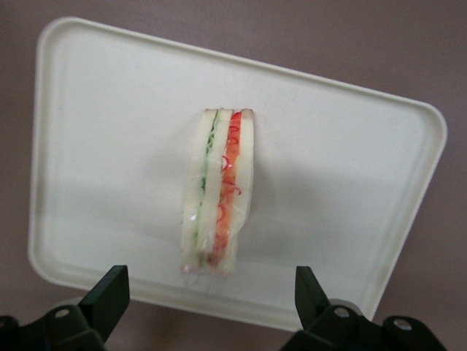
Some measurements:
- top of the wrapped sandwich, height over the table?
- 8.3 centimeters
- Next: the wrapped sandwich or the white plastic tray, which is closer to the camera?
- the wrapped sandwich
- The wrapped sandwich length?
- 14.1 centimeters
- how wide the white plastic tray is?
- 27.2 centimeters
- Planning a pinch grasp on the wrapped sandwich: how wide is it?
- 4.9 centimeters
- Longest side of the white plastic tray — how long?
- 38.8 centimeters
